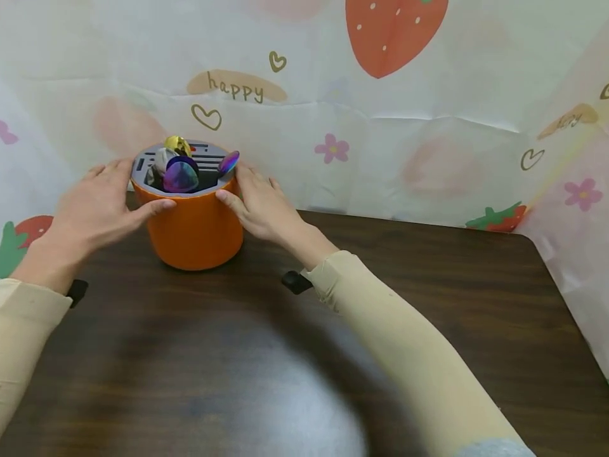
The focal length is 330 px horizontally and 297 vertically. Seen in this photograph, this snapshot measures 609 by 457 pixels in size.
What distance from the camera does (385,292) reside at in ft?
1.220

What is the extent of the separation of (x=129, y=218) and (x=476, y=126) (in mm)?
557

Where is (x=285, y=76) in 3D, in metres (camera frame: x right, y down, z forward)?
(-0.030, -0.271, 0.527)

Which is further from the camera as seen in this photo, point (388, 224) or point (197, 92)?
point (388, 224)

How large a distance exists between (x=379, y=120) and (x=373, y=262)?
303mm

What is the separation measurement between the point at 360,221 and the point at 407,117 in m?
0.285

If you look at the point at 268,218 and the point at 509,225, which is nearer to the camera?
the point at 268,218

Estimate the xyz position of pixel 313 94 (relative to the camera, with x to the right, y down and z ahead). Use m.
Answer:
(0.016, -0.250, 0.546)

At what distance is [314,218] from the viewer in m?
0.769

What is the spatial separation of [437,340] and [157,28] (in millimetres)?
608

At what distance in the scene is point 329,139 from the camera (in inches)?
24.50

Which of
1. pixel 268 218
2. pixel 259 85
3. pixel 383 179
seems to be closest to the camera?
pixel 268 218

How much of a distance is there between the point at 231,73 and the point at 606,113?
0.645 metres

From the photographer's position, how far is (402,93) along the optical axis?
516 mm

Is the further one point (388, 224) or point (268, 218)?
point (388, 224)

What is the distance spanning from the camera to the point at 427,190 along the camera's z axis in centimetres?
66.6

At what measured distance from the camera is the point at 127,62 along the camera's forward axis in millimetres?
541

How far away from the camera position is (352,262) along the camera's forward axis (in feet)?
1.324

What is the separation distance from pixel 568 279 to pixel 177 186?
29.13 inches

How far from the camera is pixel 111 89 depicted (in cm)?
57.6

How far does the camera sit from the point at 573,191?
0.623m

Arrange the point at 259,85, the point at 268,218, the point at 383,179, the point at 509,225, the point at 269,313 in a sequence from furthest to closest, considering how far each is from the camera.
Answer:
the point at 509,225, the point at 383,179, the point at 269,313, the point at 259,85, the point at 268,218

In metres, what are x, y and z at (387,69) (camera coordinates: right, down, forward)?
(0.125, -0.267, 0.485)
